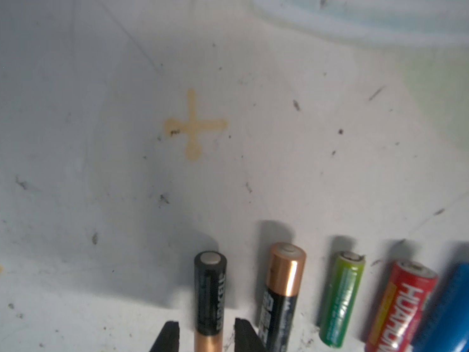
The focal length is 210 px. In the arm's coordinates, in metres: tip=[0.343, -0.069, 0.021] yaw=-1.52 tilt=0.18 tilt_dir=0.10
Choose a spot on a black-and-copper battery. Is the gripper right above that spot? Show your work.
Black-and-copper battery: pixel (208, 305)
Spot straight below the gripper: (207, 320)
Gap right in the image ≈ 0.001 m
Gap up in the image ≈ 0.011 m
Image right, in the arm's axes = (cos(yaw), sin(yaw)) = (cos(-1.52), sin(-1.52)) = (0.051, -0.999)
Image up, in the arm's axes = (-sin(yaw), cos(yaw)) = (0.999, 0.051)
Move = gap right × image right + gap up × image up = 0.001 × (0.051, -0.999) + 0.011 × (0.999, 0.051) = (0.011, 0.000) m
Target = tip + move = (0.343, -0.069) + (0.011, 0.000) = (0.354, -0.069) m
Distance to move = √(0.011² + 0.000²) = 0.011 m
Lined up (within 0.02 m)? 0.011 < 0.02, so yes
